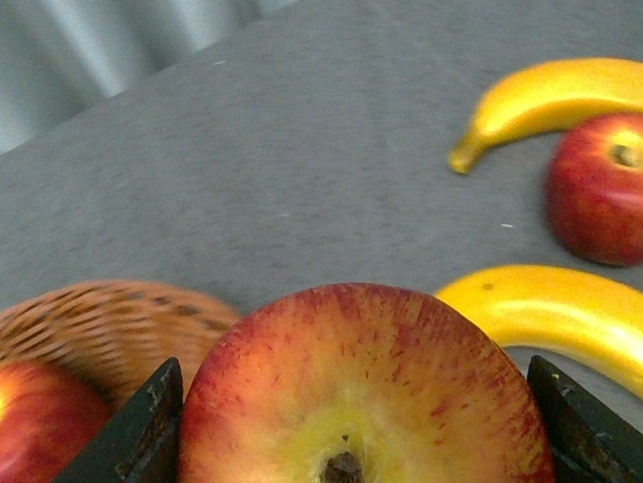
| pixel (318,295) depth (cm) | 8.9 |
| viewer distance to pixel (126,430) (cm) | 7.2 |
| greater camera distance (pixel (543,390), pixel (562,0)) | pixel (562,0) |
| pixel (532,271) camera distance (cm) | 25.4 |
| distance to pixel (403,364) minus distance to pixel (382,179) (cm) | -26.6 |
